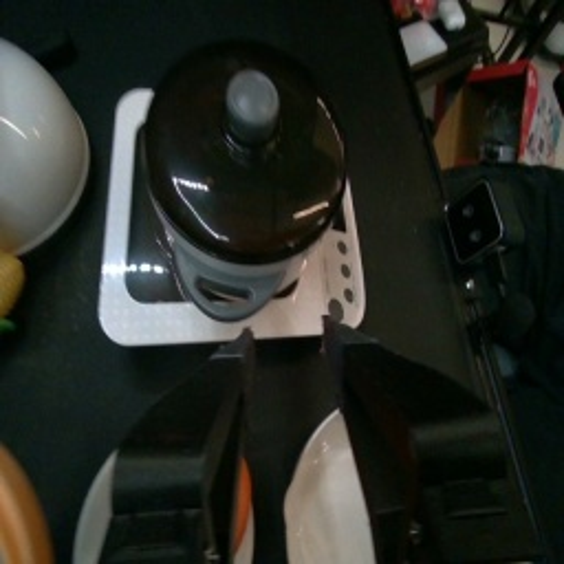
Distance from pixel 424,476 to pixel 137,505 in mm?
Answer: about 58 mm
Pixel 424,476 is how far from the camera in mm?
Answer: about 71 mm
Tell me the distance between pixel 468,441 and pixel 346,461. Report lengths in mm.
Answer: about 195 mm
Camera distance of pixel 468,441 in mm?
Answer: about 72 mm
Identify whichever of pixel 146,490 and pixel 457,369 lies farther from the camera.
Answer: pixel 457,369
